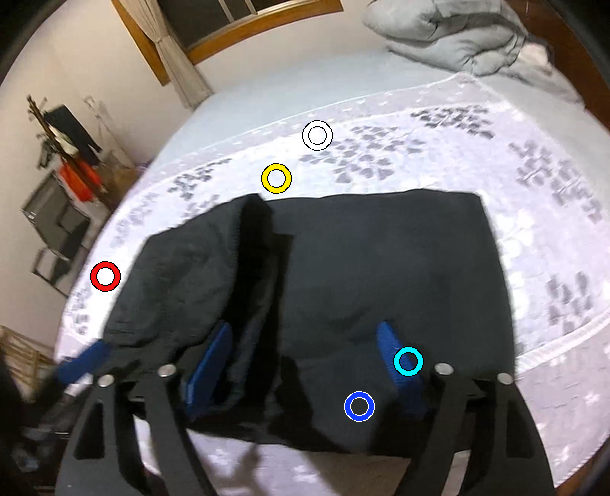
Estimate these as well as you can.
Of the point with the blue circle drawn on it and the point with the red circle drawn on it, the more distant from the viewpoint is the point with the red circle drawn on it.
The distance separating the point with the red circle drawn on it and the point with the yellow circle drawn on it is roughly 18 in.
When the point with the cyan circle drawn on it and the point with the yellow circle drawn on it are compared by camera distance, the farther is the point with the yellow circle drawn on it.
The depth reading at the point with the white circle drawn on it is 17 in.
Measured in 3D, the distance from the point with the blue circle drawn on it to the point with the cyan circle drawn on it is 3 in.
